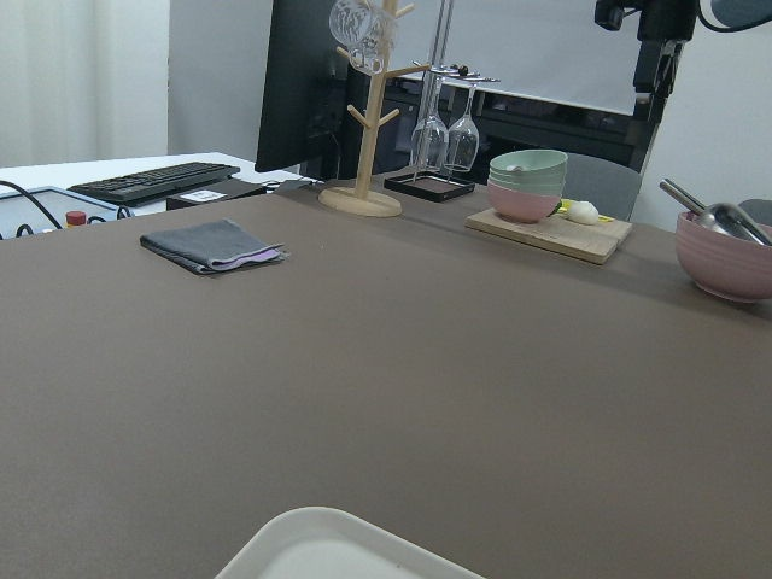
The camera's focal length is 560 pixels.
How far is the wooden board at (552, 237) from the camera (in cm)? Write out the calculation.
Real span ≈ 24.2 cm
Endpoints: (482, 231), (620, 243)
Apparent span = sqrt((620 - 482)^2 + (243 - 231)^2) = 139 px
Depth = focal length * real span / apparent span = 560 * 24.2 / 139 = 97.5 cm
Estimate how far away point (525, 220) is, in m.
0.988
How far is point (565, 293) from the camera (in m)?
0.728
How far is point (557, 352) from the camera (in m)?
0.558
